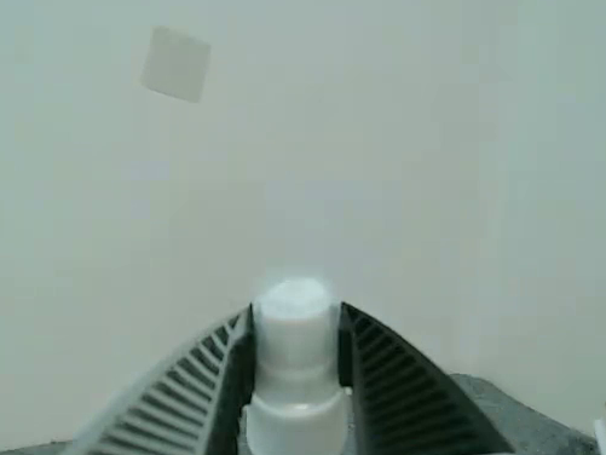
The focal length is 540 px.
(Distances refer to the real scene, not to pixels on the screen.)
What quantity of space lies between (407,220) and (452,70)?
0.604ft

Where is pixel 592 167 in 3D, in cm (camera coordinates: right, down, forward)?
(34.1, -7.1, 63.4)

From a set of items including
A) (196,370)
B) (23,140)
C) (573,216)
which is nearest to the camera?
(196,370)

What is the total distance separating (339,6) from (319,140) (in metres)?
0.133

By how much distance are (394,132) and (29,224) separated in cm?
38.0

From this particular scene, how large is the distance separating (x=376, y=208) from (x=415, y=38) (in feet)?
0.634

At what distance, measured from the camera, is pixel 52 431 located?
51.5cm

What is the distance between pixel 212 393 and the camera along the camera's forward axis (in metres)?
0.097

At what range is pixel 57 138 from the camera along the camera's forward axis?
0.458 metres

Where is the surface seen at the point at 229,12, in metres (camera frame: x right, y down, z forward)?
(-0.066, -0.192, 0.490)

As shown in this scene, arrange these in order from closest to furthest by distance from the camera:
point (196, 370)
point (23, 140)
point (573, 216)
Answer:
point (196, 370) < point (23, 140) < point (573, 216)

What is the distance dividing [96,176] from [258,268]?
0.187 metres

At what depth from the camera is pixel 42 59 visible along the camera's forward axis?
0.437 m

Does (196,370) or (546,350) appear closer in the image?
(196,370)

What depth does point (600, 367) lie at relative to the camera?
25.38 inches

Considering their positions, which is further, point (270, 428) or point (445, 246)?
point (445, 246)

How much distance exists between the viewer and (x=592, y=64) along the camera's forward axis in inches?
24.24

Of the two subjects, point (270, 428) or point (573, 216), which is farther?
point (573, 216)

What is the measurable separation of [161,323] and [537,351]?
18.52 inches

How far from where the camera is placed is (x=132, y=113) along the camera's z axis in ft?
1.574

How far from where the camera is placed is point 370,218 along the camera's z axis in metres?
0.634

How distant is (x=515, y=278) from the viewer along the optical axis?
27.88 inches

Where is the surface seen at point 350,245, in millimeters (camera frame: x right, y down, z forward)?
(55, 20, 630)
